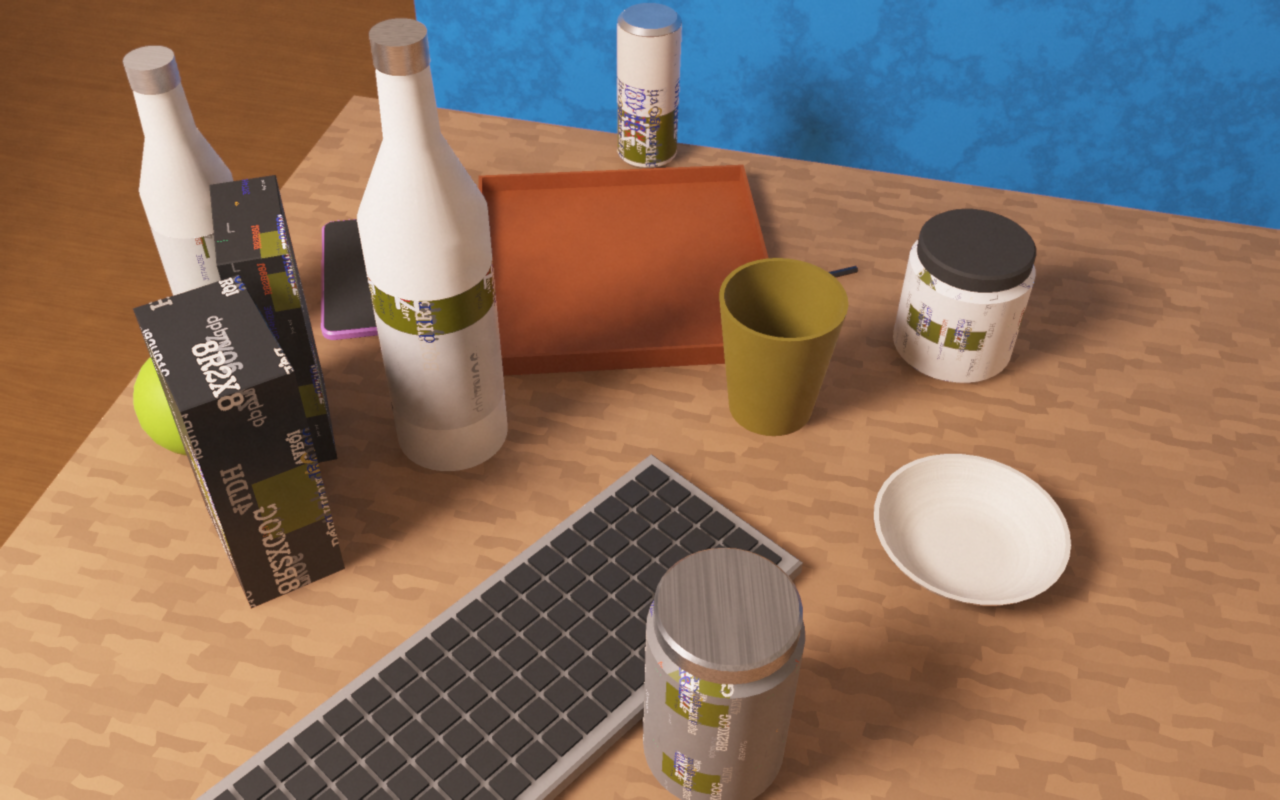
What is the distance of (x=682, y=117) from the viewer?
1.311m

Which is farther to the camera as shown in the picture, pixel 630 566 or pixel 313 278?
pixel 313 278

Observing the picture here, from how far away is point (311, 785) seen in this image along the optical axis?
0.642 meters

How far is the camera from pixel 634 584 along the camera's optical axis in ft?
2.417

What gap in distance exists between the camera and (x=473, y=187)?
2.326 feet

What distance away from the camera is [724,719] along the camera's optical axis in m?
0.584

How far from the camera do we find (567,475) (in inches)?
32.33

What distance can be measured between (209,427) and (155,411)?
169 mm

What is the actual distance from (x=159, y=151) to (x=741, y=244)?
0.449m

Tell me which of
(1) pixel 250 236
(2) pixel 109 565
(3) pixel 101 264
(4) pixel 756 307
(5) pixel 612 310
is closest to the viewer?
(1) pixel 250 236

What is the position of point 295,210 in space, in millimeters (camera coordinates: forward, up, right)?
(1029, 160, -291)

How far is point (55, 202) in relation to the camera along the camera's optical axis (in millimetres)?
2504

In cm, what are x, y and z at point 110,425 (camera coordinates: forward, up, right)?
(84.9, -1.8, -36.9)

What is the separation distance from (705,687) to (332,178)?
661 millimetres

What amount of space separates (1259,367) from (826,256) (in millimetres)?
334

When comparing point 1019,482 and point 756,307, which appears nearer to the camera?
point 1019,482

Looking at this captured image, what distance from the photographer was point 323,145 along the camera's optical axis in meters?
1.099
